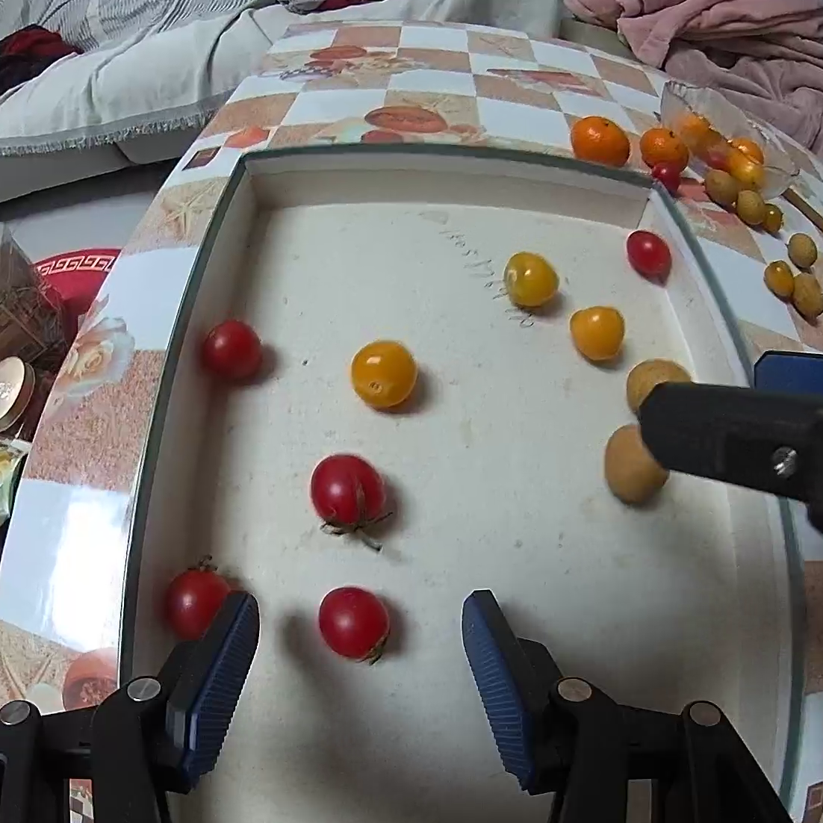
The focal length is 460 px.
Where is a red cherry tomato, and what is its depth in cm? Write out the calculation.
Pixel: (353, 619)
Endpoints: (318, 611), (387, 634)
Size in the image = sqrt((387 - 318)**2 + (634 - 611)**2) = 73 px
Real size ~ 2.0 cm
Depth = focal length * real size / size in the image = 460 * 2.0 / 73 = 12.6 cm
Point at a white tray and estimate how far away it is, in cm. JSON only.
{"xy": [357, 798], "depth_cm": 11.8}
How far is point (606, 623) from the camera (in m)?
0.130
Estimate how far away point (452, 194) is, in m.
0.193
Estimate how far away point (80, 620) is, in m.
0.144
